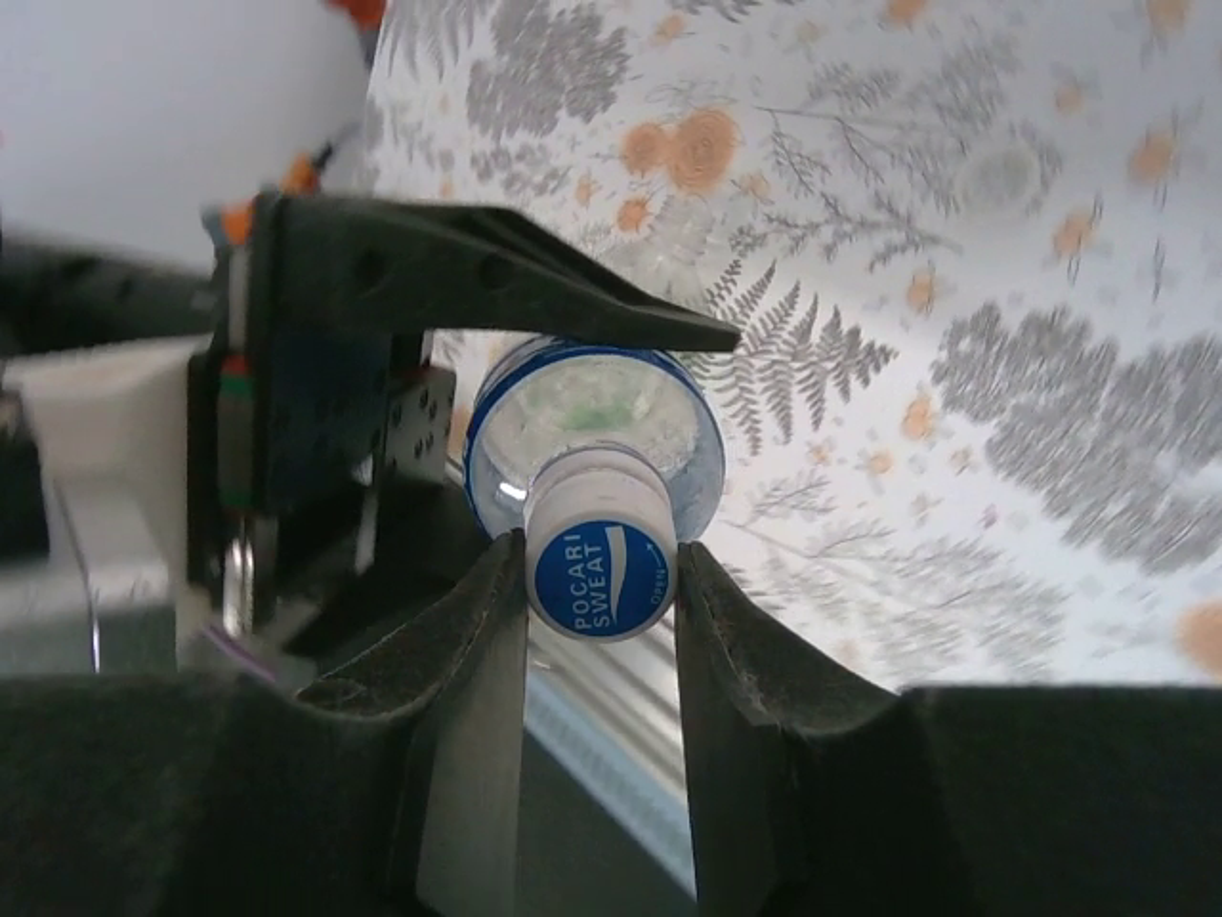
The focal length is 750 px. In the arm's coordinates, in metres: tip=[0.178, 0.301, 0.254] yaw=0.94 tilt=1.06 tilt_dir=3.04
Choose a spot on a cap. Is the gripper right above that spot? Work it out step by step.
Cap: at (596, 575)
Where the gripper would land: (605, 552)
Offset right in the picture: about 0.020 m
Offset up in the picture: about 0.000 m
Picture right, in the arm's axes = (cos(yaw), sin(yaw)) = (cos(0.94), sin(0.94)) = (0.590, 0.808)
Picture up, in the arm's axes = (-sin(yaw), cos(yaw)) = (-0.808, 0.590)
Move = offset right * picture right + offset up * picture up = 0.020 * (0.590, 0.808) + 0.000 * (-0.808, 0.590) = (0.012, 0.016) m
Target = tip + move = (0.178, 0.301) + (0.012, 0.016) = (0.190, 0.317) m
Length of the move = sqrt(0.012^2 + 0.016^2) = 0.02000 m
Lined up (within 0.02 m)? 0.02000 >= 0.02, so no
